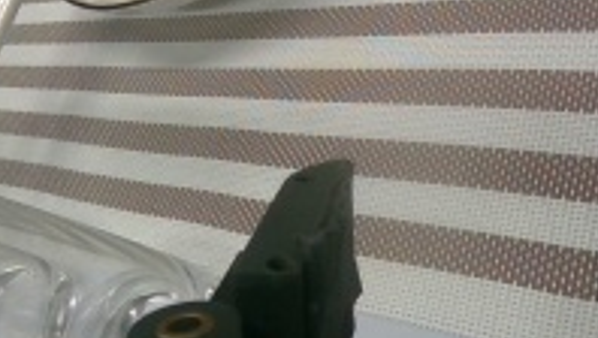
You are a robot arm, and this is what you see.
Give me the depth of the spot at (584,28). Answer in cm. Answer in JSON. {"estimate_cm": 16.0}
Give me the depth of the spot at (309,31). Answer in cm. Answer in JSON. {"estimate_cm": 22.4}
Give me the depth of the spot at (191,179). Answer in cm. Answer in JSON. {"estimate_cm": 23.6}
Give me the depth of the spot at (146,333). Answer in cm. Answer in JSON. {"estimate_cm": 7.1}
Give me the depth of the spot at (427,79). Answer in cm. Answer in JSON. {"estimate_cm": 18.7}
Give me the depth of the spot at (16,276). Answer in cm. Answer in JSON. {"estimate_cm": 23.1}
